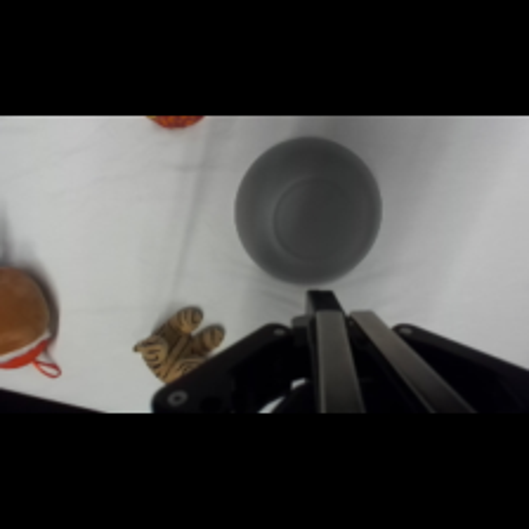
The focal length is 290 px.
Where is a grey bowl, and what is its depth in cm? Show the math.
Pixel: (310, 211)
Edge pixels: (237, 210), (381, 210)
Size in pixels = 381 - 237 = 144 px
True size ≈ 15.2 cm
Depth = focal length · true size / size in pixels = 290 · 15.2 / 144 = 30.6 cm
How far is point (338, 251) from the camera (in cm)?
29.7
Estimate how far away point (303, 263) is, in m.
0.302
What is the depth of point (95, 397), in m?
0.416
